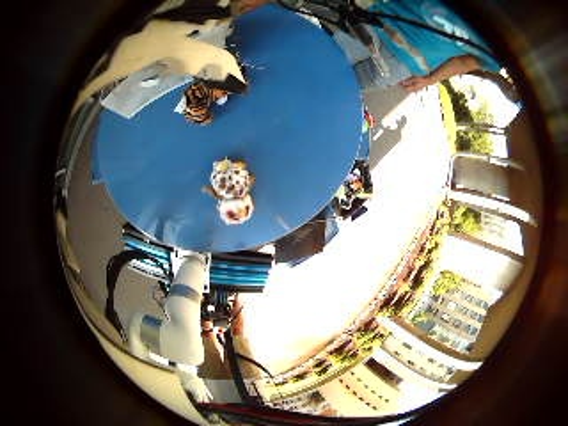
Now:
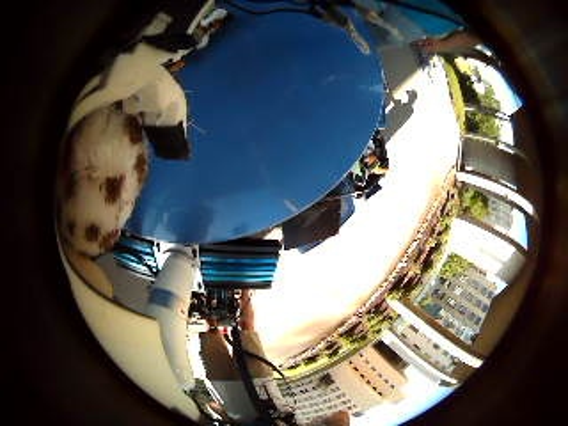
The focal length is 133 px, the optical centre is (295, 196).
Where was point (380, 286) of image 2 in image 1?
[370, 304]
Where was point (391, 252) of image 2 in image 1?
[381, 270]
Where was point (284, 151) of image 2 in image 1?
[279, 191]
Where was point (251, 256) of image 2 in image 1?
[249, 264]
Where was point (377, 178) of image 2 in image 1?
[362, 202]
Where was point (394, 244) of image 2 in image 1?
[384, 262]
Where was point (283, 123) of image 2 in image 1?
[279, 171]
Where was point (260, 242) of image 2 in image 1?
[256, 254]
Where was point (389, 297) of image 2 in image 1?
[379, 315]
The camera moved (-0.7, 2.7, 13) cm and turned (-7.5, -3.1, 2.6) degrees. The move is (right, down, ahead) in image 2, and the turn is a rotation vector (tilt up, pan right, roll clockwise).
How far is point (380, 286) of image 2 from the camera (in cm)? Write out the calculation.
In image 1: (370, 304)
Lens distortion: too large to triangulate
Depth: about 284.6 cm
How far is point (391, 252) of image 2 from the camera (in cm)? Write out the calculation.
In image 1: (381, 270)
Lens distortion: too large to triangulate
Depth: about 238.6 cm
